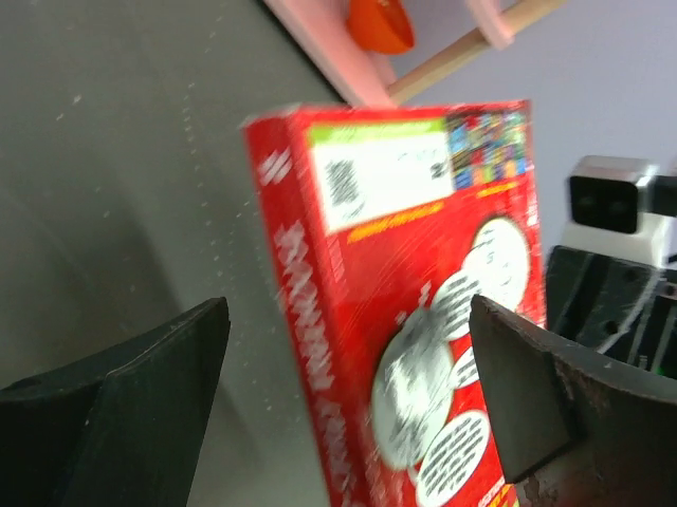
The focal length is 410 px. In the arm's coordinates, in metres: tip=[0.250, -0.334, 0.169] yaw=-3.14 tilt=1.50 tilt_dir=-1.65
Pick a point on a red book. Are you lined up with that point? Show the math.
Red book: at (413, 275)
Going straight down, the gripper lands at: (346, 307)
Offset right in the picture ≈ 0.003 m
Offset up in the picture ≈ 0.004 m
Picture right, in the arm's axes = (cos(yaw), sin(yaw)) = (cos(-3.14), sin(-3.14)) = (-1.000, -0.002)
Picture up, in the arm's axes = (-sin(yaw), cos(yaw)) = (0.002, -1.000)
Move = offset right · picture right + offset up · picture up = 0.003 · (-1.000, -0.002) + 0.004 · (0.002, -1.000) = (-0.003, -0.004) m
New position = tip + move = (0.250, -0.334) + (-0.003, -0.004) = (0.247, -0.338) m
Length of the move = √((-0.003)² + (-0.004)²) = 0.005 m
Lined up (within 0.02 m)? 0.005 < 0.02, so yes
